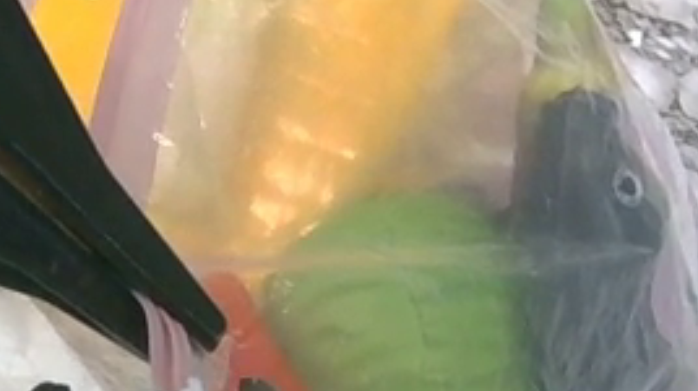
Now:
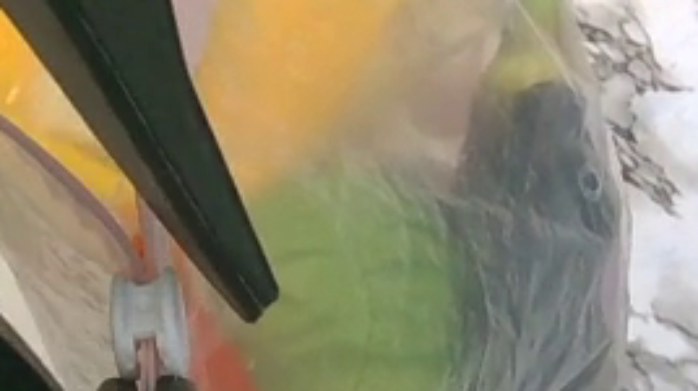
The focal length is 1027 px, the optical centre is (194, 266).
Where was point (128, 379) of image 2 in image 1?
moved
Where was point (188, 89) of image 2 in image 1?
moved
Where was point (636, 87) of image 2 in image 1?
out of view
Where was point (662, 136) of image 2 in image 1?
out of view
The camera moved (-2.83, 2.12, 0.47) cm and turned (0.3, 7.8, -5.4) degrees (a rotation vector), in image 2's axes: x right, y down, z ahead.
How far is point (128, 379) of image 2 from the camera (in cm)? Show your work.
Match in image 1: it moved, so can't triangulate
Depth ≈ 14.4 cm
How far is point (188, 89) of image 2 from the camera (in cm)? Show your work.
Match in image 1: it moved, so can't triangulate
Depth ≈ 12.1 cm
